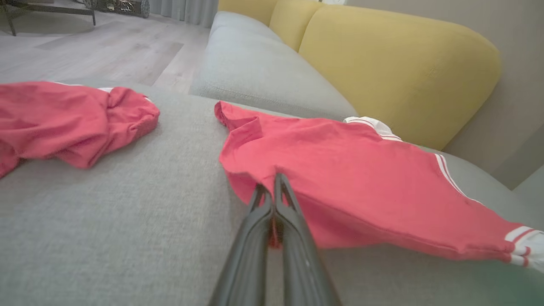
* **distance between the spot at pixel (133,45) and the yellow backrest at (395,63):** 73.1 inches
* **deeper of the spot at pixel (501,70) and the spot at pixel (164,240):** the spot at pixel (501,70)
* **measured depth of the spot at pixel (53,120):** 7.0 inches
* **line length the spot at pixel (145,45) to the spot at pixel (53,120):** 77.5 inches
* **sensor-to-yellow backrest at (395,63) distance:** 26.1 inches
* **greater camera distance (the spot at pixel (133,45), the spot at pixel (377,11)):** the spot at pixel (133,45)
* **viewer distance to the spot at pixel (124,31):** 71.1 inches
* **sensor-to-spot at pixel (145,45) distance:** 66.3 inches
